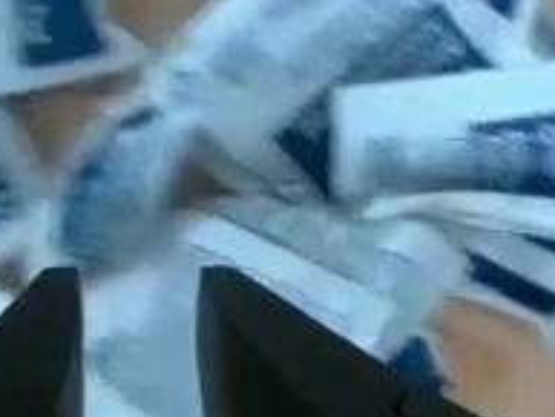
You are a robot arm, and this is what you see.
Along the camera's viewing axis, the white-blue sachets located at column 363, row 136 is 0.165 metres out.
Seen from the camera, pixel column 222, row 21 lies at a depth of 0.166 metres.
Pixel column 242, row 64 appears at a camera distance of 0.168 metres.
Pixel column 99, row 360 lies at a distance from the white-blue sachets located at column 363, row 136 of about 0.061 metres.
A straight line from pixel column 185, row 33 to pixel column 372, row 337 would be 0.062 metres long.
The distance from pixel column 70, row 18 to pixel column 242, row 64 is 0.035 metres.
The 3D distance between pixel column 363, row 18 and pixel column 222, row 21 comes to 0.024 metres.
Pixel column 372, row 337 lies at roughly 0.168 metres from the camera.
